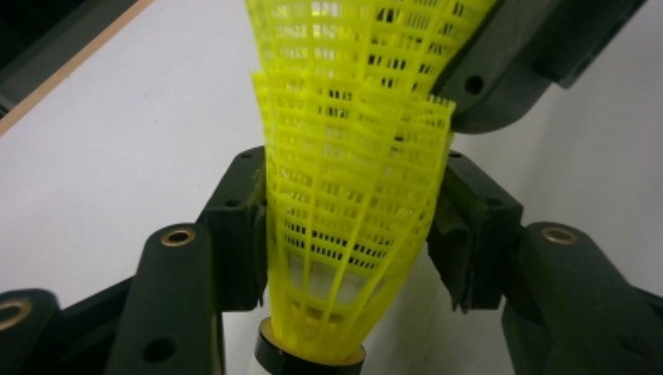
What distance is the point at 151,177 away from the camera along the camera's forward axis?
8.25 inches

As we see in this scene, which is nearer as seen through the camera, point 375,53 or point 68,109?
point 375,53

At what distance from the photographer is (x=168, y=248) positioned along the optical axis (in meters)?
0.068

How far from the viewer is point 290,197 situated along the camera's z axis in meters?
0.076

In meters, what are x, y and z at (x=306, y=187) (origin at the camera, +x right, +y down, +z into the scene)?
(-0.005, 0.000, 0.074)

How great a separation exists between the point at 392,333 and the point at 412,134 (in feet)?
0.260

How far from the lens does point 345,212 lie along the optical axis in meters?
0.074

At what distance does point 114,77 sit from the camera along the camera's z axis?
0.300 metres

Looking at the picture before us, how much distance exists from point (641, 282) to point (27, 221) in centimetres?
30.3

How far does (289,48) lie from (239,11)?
0.262 meters

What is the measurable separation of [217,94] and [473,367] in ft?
0.677

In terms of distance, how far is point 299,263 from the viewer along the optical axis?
0.255ft

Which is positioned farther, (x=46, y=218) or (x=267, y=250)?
(x=46, y=218)

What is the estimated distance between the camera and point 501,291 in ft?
0.258

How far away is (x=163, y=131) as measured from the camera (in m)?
0.232

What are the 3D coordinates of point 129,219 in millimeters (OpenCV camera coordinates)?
(-109, 17, 195)

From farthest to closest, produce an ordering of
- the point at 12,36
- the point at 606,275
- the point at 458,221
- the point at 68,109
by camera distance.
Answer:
1. the point at 12,36
2. the point at 68,109
3. the point at 458,221
4. the point at 606,275
